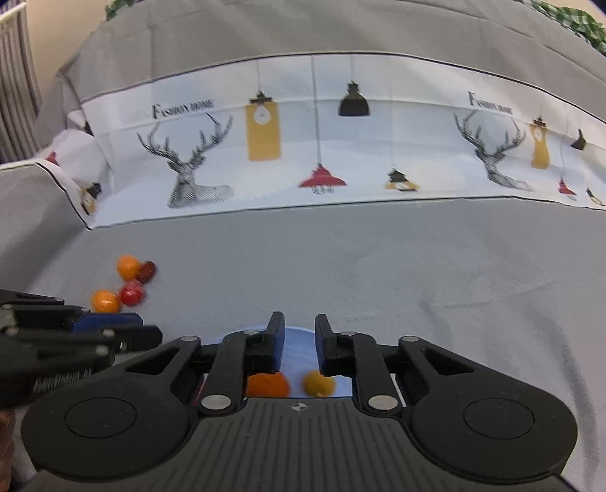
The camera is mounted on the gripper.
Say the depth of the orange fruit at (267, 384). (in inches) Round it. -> Looks like 8 in.
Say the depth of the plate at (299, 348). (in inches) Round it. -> Looks like 10 in.
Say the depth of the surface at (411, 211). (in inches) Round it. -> Looks like 16 in.
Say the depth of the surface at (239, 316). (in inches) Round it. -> Looks like 12 in.
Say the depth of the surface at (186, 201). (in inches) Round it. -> Looks like 18 in.
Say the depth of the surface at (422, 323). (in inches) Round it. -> Looks like 11 in.
